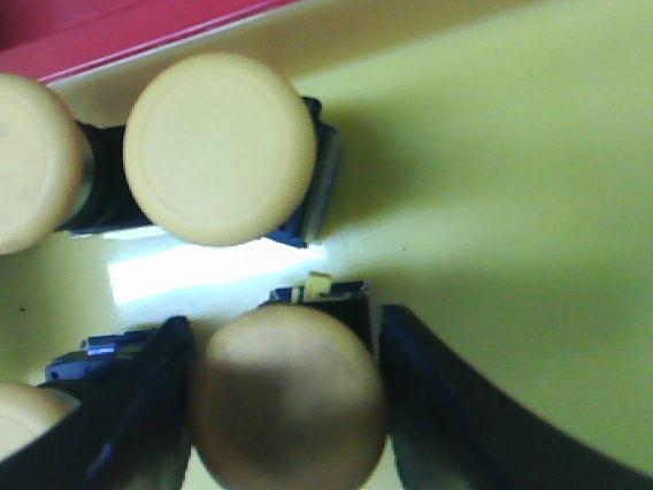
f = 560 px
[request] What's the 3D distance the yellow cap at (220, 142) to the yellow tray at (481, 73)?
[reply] About 10.2 centimeters, straight-line.
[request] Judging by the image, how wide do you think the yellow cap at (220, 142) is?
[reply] roughly 3.9 centimeters
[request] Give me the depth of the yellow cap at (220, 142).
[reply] Estimated at 11.0 centimeters.
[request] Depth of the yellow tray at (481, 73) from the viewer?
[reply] About 17.5 centimeters.
